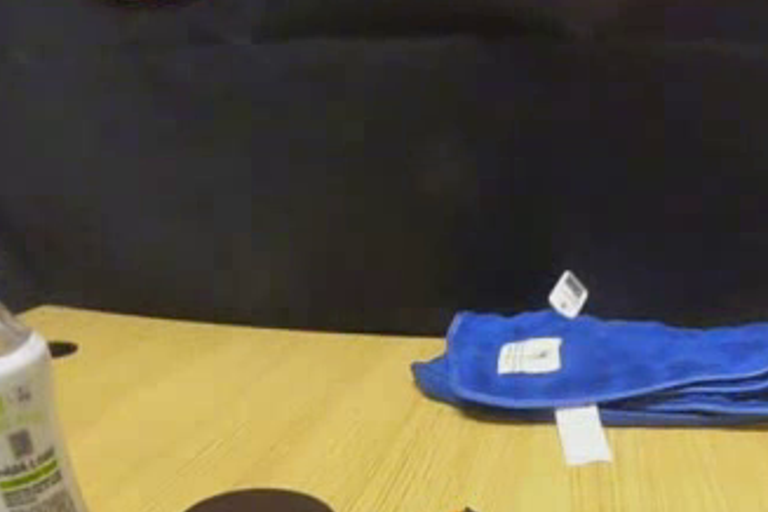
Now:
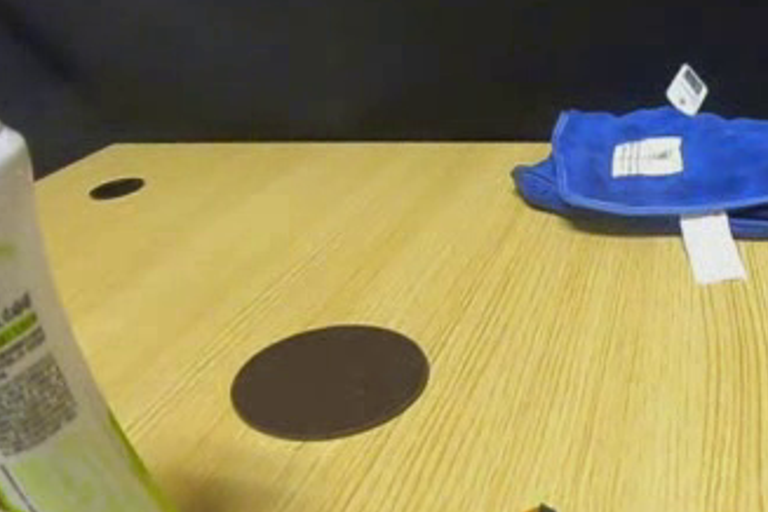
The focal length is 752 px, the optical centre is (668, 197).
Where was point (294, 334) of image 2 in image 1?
[225, 491]
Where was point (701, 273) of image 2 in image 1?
[571, 455]
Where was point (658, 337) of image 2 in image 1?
[532, 505]
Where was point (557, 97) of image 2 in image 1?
[453, 298]
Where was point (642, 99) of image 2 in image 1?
[527, 303]
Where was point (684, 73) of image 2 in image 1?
[566, 280]
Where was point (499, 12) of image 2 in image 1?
[398, 215]
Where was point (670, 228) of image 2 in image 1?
[547, 418]
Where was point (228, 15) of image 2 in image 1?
[157, 197]
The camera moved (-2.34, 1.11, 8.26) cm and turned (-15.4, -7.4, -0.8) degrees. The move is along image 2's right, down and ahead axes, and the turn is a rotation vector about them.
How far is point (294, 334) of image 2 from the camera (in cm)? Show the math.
Match in image 1: (225, 491)
Lens distortion: too large to triangulate
Estimated depth ≈ 34.7 cm
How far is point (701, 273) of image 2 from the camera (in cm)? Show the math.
Match in image 1: (571, 455)
Lens distortion: too large to triangulate
Estimated depth ≈ 44.9 cm
